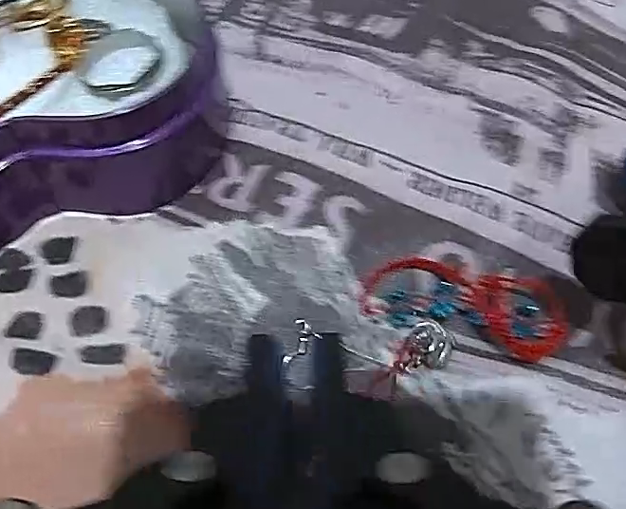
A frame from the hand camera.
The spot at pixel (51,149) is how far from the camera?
118 millimeters
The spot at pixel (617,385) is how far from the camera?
118 millimeters
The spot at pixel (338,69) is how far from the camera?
158 millimeters
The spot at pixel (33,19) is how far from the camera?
142 millimeters
